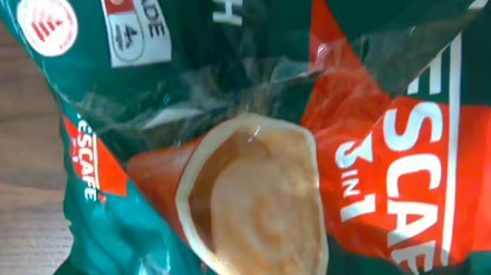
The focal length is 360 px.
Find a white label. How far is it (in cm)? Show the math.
Position in the image: (137, 30)
Opposite edges: (107, 28), (164, 19)
Size in the image = sqrt((164 - 107)^2 + (28 - 19)^2) = 58 px
Physical size: about 1.4 cm
Depth = focal length * physical size / size in the image = 360 * 1.4 / 58 = 8.7 cm
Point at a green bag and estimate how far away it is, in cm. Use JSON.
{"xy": [316, 185], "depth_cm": 10.8}
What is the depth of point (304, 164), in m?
0.103
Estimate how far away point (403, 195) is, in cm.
12.8
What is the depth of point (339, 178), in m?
0.121
